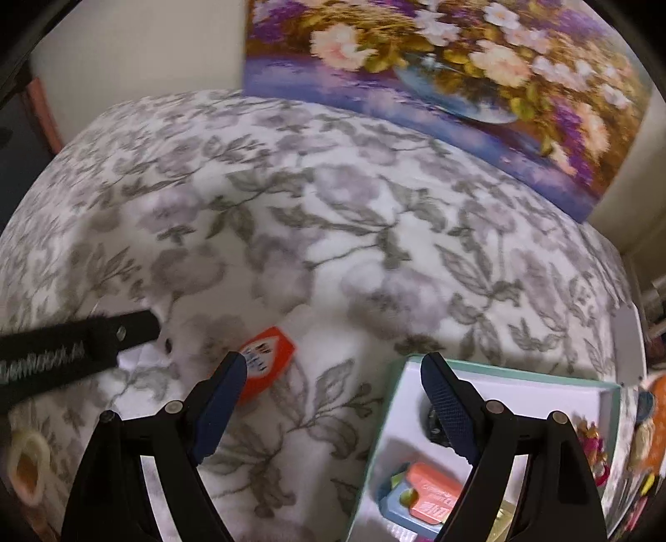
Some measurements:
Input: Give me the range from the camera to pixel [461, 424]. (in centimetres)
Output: 6.9 cm
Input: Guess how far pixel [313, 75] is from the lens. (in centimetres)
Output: 26.2 cm
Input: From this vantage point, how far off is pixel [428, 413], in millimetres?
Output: 141 mm
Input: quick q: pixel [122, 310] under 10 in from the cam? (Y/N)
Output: Y
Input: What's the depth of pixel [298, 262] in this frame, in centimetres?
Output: 18.2 cm
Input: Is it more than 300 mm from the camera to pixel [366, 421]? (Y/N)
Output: N
